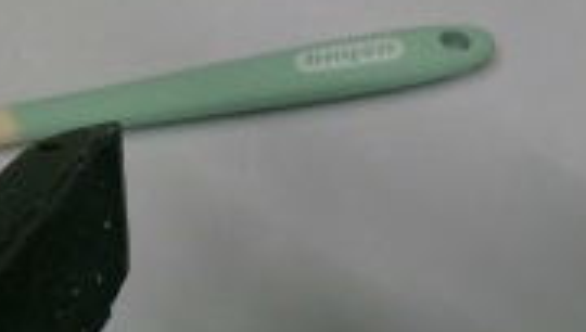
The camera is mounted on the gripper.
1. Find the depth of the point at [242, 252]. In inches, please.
Roughly 5.7 in.
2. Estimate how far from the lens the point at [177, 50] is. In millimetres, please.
Roughly 173 mm.
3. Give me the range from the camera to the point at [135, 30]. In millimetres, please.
Roughly 177 mm.
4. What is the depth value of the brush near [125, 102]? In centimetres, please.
Roughly 16.0 cm.
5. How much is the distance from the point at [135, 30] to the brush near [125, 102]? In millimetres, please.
Roughly 26 mm.
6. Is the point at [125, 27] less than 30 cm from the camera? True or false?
True.
